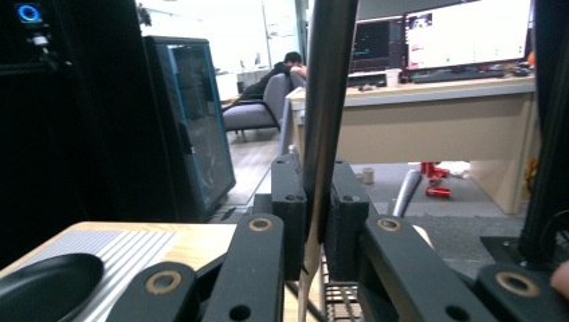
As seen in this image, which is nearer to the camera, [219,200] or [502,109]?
[502,109]

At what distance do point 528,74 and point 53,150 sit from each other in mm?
2339

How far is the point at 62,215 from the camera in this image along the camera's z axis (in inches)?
53.87

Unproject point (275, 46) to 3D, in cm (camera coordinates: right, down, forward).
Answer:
(-12.6, -189.5, 481.6)

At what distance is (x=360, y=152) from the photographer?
1.680 m

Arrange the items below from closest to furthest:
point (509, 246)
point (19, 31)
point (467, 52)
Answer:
point (19, 31) → point (509, 246) → point (467, 52)

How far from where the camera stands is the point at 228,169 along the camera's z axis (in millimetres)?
2210

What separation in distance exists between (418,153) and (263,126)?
2.174m

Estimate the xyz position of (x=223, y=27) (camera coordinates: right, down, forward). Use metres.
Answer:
(-0.948, -2.110, 4.598)

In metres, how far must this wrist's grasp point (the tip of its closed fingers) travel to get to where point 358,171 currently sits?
2.260

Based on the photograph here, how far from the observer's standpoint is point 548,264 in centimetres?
121.1

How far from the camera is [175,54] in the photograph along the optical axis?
63.82 inches

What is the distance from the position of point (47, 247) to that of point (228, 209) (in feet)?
4.767

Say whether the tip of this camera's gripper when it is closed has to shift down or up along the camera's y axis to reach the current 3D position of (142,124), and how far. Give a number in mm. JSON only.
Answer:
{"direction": "up", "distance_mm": 191}

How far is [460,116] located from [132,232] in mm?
1572

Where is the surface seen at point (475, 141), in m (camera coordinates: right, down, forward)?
(1.024, -0.102, 1.542)

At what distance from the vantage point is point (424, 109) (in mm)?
1525

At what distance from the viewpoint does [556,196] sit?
1125 mm

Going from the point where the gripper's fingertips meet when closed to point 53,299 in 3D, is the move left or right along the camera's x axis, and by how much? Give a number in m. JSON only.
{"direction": "left", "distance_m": 0.375}

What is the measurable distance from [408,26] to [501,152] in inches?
35.91

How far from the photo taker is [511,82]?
55.30 inches

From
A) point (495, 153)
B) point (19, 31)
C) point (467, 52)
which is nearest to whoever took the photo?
point (19, 31)

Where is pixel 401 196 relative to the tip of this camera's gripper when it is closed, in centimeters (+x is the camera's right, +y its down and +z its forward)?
(11.9, 3.2, 20.0)

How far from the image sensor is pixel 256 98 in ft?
11.933

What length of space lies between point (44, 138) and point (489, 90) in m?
2.102

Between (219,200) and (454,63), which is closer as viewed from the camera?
(454,63)

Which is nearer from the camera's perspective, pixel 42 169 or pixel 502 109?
pixel 42 169
